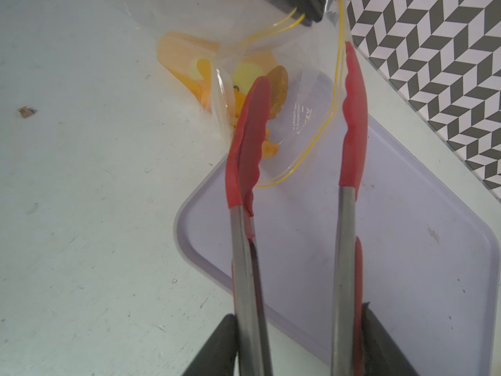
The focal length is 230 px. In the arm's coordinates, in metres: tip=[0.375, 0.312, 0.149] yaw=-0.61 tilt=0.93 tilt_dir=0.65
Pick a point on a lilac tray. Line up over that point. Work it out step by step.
Lilac tray: pixel (430, 248)
Where the gripper would land: (226, 309)
Offset right in the image ≈ 0.280 m
Offset up in the image ≈ 0.071 m
Image right, in the arm's axes = (cos(yaw), sin(yaw)) = (cos(-0.61), sin(-0.61)) = (0.820, -0.573)
Image up, in the arm's axes = (-sin(yaw), cos(yaw)) = (0.573, 0.820)
Move = offset right × image right + offset up × image up = 0.280 × (0.820, -0.573) + 0.071 × (0.573, 0.820) = (0.270, -0.102) m
Target = tip + move = (0.375, 0.312) + (0.270, -0.102) = (0.645, 0.210) m
Distance to move = √(0.270² + (-0.102)²) = 0.289 m
Lined up before moving (within 0.02 m)? 0.289 ≥ 0.02, so no
